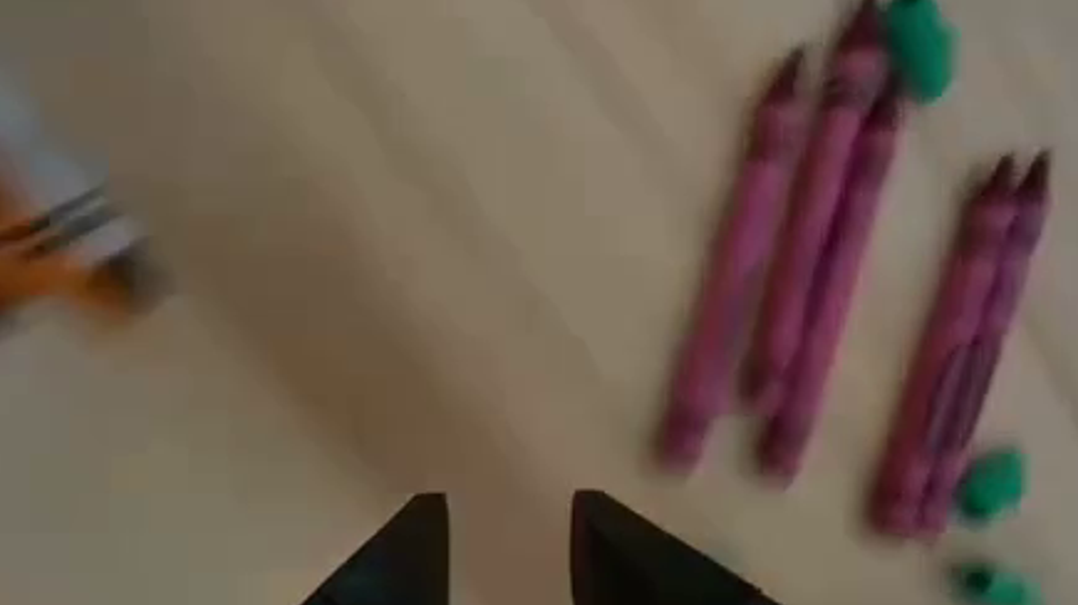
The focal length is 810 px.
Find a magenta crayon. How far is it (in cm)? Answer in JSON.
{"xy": [700, 393], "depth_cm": 17.4}
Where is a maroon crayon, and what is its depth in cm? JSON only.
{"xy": [786, 435], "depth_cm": 17.6}
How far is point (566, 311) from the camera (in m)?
0.169
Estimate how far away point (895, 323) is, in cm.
18.4
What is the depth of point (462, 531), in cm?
17.1
